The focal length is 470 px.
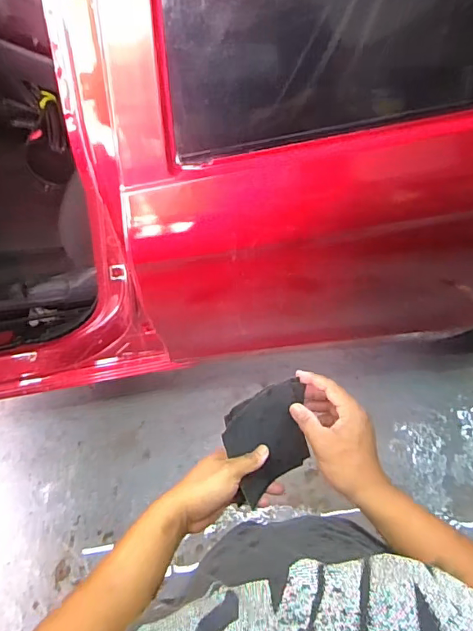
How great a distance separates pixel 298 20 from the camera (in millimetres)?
693

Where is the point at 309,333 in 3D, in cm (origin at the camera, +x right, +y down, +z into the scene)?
(28.6, 6.9, 183.0)

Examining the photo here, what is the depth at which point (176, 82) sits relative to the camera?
2.103 ft

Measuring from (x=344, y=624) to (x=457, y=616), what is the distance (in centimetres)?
7.0

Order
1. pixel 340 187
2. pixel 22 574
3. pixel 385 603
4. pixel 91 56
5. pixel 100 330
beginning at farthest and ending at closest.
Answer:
pixel 340 187
pixel 22 574
pixel 100 330
pixel 91 56
pixel 385 603

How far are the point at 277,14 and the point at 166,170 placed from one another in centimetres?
27.1

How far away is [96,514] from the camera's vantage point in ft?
4.97

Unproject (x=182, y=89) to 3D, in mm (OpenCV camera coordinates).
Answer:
(-76, -314, 653)

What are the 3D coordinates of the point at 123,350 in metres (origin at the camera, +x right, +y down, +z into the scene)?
(-0.320, 0.099, 1.332)

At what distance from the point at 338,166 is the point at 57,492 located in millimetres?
1487

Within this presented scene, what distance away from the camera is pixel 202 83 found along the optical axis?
66.3cm

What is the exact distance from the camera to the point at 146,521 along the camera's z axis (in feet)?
1.66

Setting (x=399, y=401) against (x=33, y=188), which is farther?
(x=399, y=401)

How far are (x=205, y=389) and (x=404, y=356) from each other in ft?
2.31

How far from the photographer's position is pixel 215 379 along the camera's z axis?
5.632 ft

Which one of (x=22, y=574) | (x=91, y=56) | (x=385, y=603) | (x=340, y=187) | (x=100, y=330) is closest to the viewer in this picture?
(x=385, y=603)

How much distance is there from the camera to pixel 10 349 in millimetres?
1448

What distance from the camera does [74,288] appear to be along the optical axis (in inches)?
50.96

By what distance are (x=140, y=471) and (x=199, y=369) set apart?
39.9 centimetres

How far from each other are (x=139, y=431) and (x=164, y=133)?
117.3 centimetres

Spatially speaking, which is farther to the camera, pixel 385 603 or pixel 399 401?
pixel 399 401

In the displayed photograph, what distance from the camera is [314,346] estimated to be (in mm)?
1684

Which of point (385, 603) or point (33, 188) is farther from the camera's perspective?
point (33, 188)
